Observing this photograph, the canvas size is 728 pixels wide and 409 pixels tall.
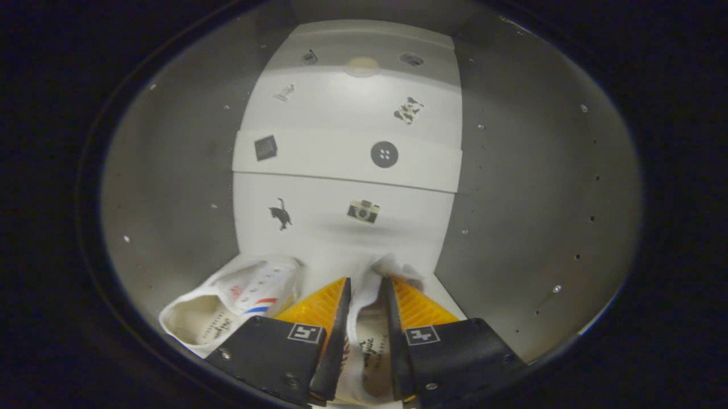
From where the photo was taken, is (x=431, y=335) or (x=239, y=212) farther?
(x=239, y=212)

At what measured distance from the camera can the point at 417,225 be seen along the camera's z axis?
26.6 centimetres

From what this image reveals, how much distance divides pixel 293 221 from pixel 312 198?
4.9 cm

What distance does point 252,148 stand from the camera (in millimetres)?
224

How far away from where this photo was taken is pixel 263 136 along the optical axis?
0.221 meters

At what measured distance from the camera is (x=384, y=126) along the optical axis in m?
0.234

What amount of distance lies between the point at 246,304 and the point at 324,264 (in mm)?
164

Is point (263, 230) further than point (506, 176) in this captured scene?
Yes

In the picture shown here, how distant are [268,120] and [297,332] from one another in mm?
293

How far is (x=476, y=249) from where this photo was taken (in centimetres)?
19.5

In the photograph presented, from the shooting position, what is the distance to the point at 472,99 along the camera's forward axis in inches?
7.84

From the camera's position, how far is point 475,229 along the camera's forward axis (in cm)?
20.3

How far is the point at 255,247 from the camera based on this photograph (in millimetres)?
262

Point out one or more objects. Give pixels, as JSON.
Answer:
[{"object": "white shoe", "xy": [369, 335]}]

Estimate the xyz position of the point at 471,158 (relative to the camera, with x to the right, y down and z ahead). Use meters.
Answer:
(0.142, -0.086, 0.223)

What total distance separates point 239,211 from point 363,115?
9.95 inches

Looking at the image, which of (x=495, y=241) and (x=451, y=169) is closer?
(x=495, y=241)

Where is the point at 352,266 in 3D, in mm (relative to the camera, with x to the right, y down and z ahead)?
(-25, 97, 275)
